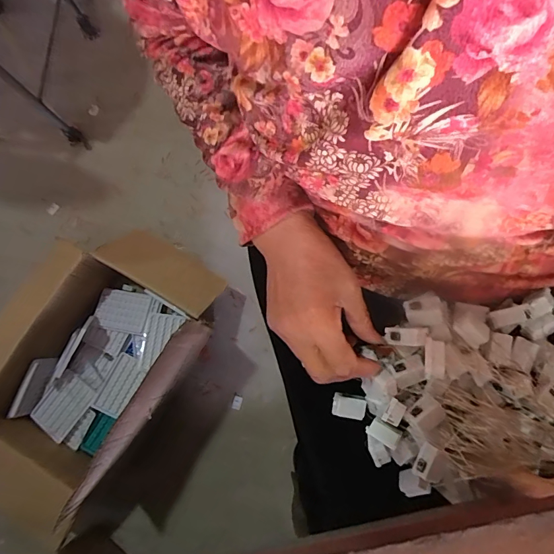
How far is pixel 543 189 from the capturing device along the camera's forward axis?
0.197m

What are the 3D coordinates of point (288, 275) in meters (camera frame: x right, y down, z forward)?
(0.009, -0.001, 0.300)

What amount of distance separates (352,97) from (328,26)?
0.035m

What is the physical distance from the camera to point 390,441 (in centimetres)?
32.9

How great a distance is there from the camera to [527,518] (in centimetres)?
19.9

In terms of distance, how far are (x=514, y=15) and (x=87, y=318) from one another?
931 millimetres

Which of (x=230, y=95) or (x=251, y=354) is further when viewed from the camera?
(x=251, y=354)

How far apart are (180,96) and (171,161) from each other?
0.750m

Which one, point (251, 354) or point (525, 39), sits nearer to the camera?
point (525, 39)

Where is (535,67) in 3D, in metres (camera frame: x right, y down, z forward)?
(0.098, -0.080, 0.153)

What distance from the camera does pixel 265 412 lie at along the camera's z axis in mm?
922

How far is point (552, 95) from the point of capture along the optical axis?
0.158 meters

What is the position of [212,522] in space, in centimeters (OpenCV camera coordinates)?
(-13.7, 52.2, 85.3)

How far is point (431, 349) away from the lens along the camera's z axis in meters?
0.295

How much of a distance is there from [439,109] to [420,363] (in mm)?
200

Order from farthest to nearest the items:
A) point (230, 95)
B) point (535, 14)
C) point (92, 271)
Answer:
1. point (92, 271)
2. point (230, 95)
3. point (535, 14)

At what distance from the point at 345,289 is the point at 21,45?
1017 mm

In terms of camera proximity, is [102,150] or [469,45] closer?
[469,45]

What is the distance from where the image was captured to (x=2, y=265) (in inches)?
43.02

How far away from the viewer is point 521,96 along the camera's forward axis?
161mm

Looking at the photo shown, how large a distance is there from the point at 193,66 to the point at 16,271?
107.7 cm

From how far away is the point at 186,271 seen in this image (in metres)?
0.857

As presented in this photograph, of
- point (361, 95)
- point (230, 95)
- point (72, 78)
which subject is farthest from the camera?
point (72, 78)
